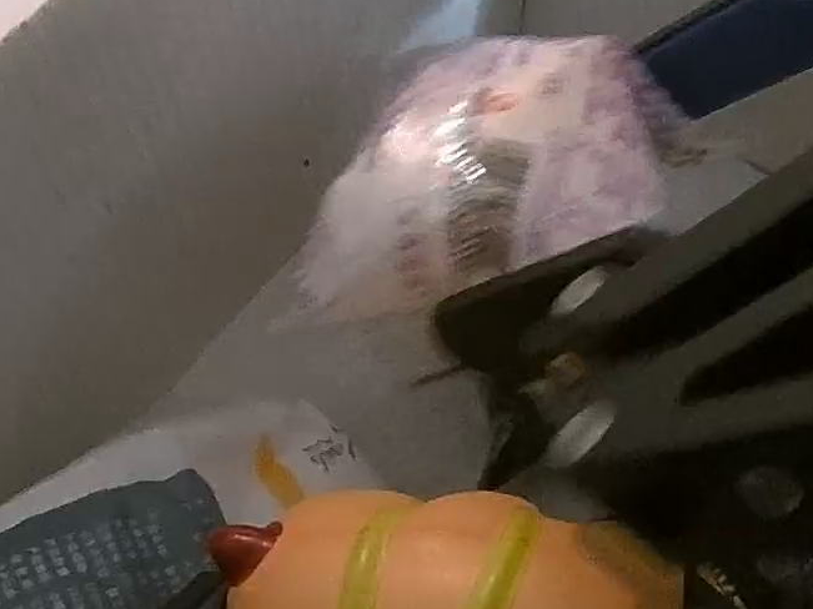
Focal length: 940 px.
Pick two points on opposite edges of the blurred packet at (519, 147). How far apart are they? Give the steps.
Actual span ≈ 7.1 cm
Edges: (310, 232), (662, 90)
Span in pixels = √((662 − 310)² + (232 − 90)²) = 380 px
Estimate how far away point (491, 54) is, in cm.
16.6
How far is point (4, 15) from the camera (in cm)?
29.1
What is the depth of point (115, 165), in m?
0.166
